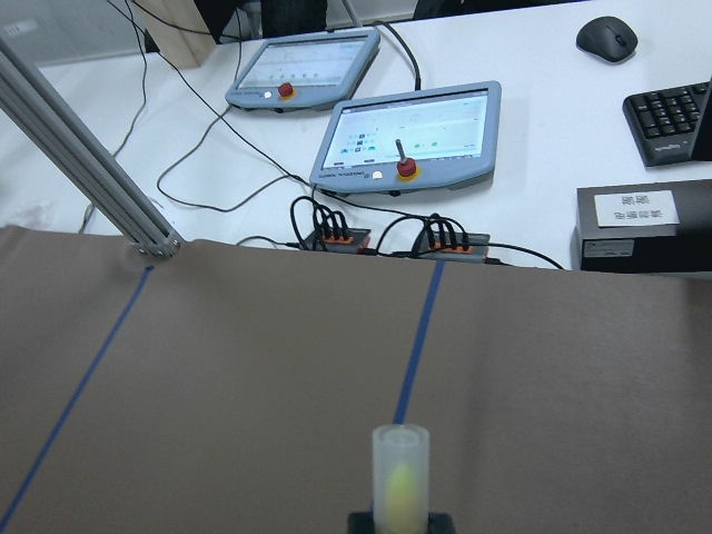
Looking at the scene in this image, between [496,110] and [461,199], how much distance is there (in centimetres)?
16.8

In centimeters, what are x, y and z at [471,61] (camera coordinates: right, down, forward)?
(21.3, -37.8, 95.2)

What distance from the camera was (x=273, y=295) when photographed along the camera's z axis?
617 mm

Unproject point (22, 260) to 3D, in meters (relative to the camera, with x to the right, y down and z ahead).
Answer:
(-0.534, -0.007, 0.820)

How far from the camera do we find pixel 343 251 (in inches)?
27.41

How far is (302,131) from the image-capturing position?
3.232 ft

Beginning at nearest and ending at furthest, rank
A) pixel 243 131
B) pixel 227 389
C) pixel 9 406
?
pixel 227 389, pixel 9 406, pixel 243 131

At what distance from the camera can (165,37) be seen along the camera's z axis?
4.023 ft

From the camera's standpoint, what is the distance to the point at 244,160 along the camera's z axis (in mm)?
985

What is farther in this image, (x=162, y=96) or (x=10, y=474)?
(x=162, y=96)

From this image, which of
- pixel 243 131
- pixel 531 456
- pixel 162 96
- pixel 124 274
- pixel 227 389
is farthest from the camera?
pixel 162 96

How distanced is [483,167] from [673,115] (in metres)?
0.274

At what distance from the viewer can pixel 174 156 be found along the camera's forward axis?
3.512 ft

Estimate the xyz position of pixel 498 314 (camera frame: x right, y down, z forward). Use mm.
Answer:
(143, 49, 513)

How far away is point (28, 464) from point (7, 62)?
1.409ft

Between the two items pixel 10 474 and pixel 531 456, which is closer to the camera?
pixel 531 456

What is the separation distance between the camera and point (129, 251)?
2.454 ft

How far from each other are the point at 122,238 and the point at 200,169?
285mm

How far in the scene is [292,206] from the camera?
83.7 centimetres

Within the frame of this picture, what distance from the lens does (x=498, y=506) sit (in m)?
0.412

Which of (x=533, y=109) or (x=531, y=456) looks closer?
(x=531, y=456)

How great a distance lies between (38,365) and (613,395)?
67.6cm

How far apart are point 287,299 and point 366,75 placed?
23.93 inches
